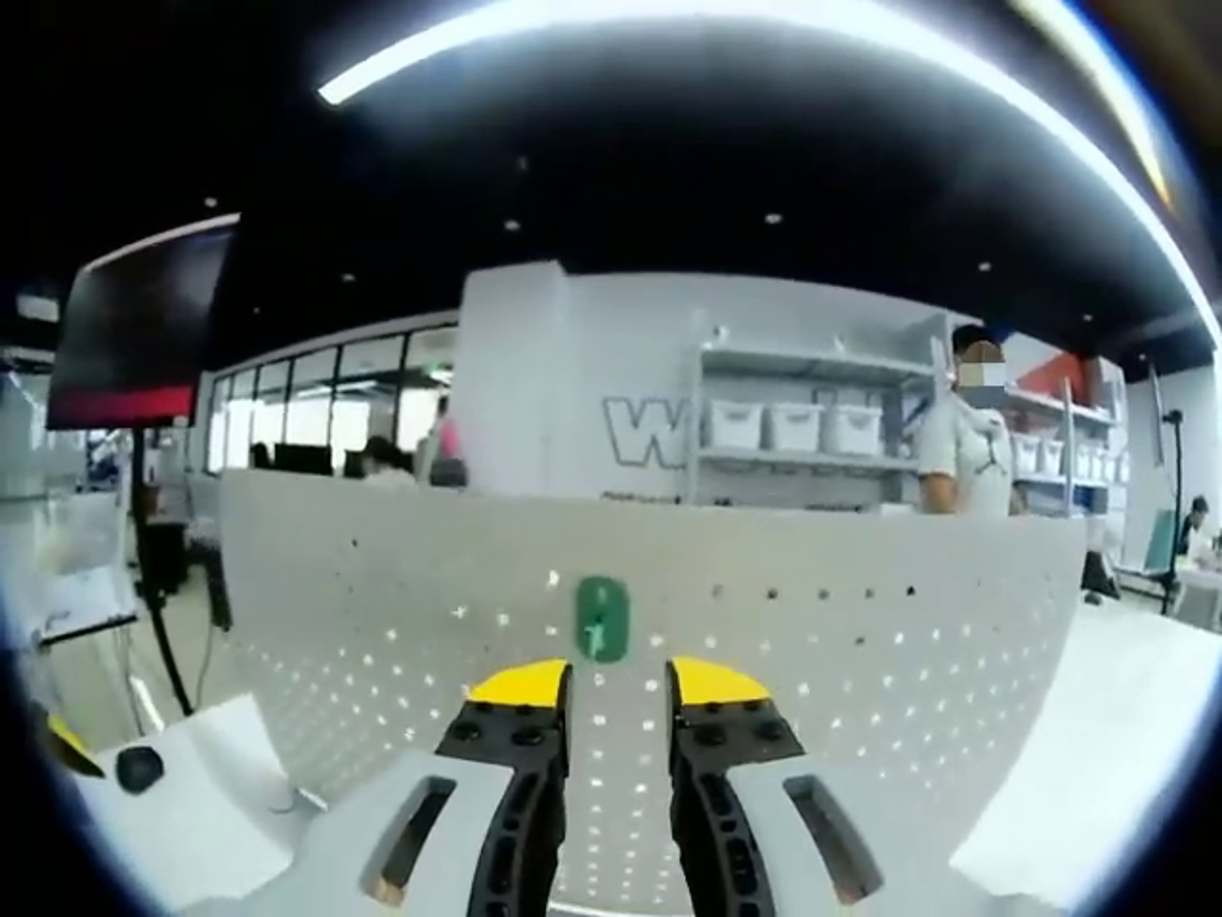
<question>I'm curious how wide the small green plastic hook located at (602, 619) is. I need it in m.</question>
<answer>0.026 meters</answer>
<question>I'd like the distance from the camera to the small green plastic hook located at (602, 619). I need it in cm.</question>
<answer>18.2 centimeters</answer>
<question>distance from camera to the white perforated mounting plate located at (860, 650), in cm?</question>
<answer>16.4 centimeters</answer>
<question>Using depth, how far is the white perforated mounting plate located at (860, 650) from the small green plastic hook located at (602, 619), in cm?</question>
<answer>13.3 centimeters</answer>
